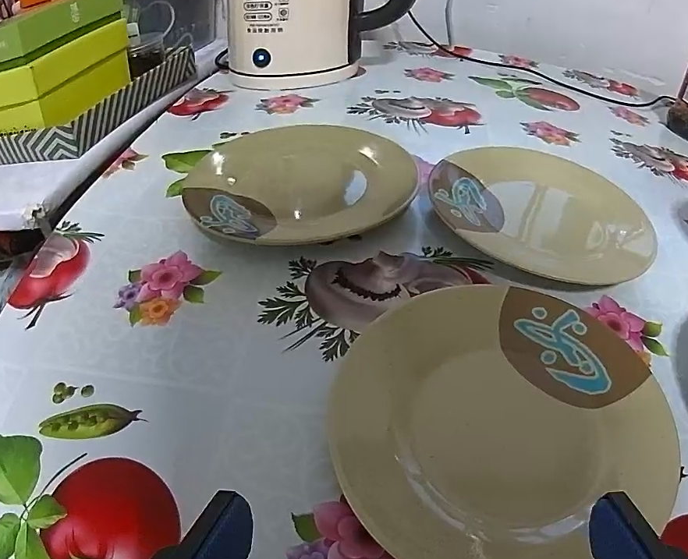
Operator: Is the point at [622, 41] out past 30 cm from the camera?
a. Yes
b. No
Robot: a
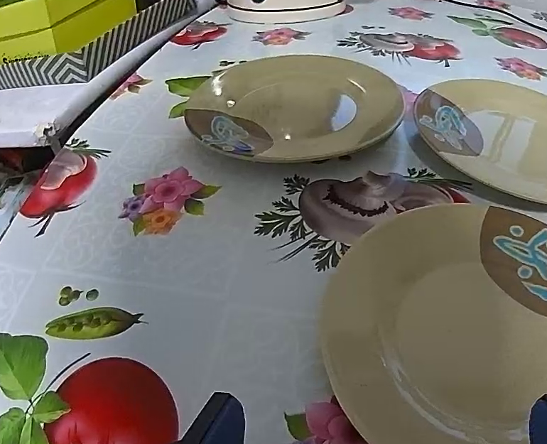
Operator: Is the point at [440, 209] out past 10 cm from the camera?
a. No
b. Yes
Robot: b
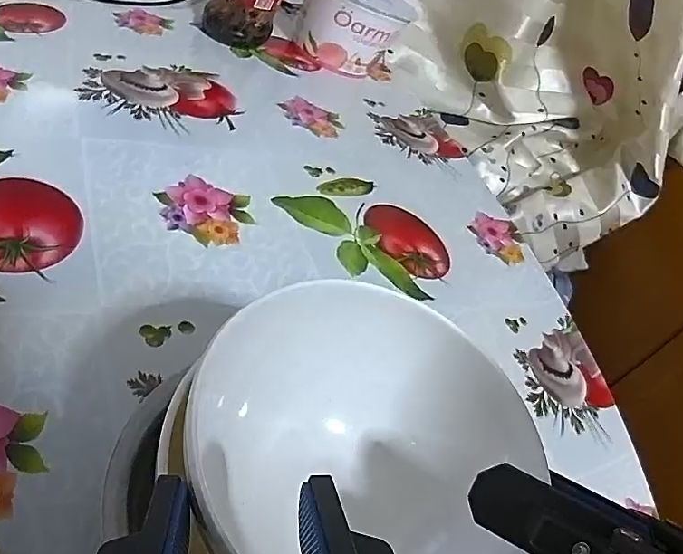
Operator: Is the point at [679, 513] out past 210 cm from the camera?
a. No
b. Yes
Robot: a
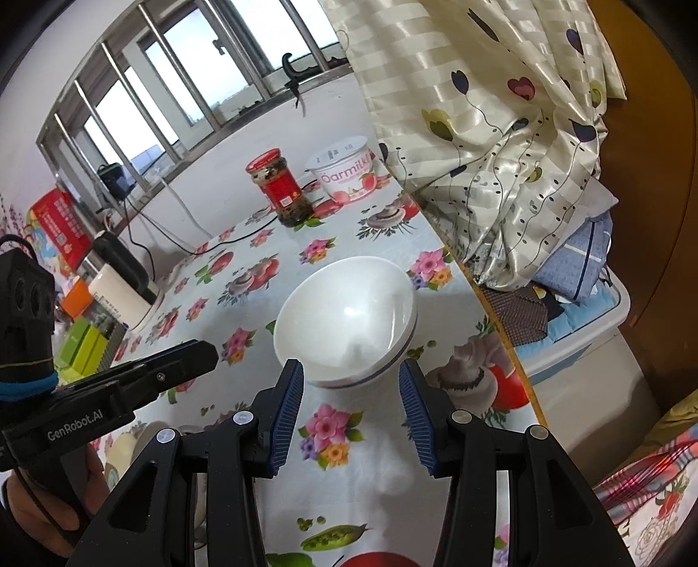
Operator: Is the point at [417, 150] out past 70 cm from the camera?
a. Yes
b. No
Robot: b
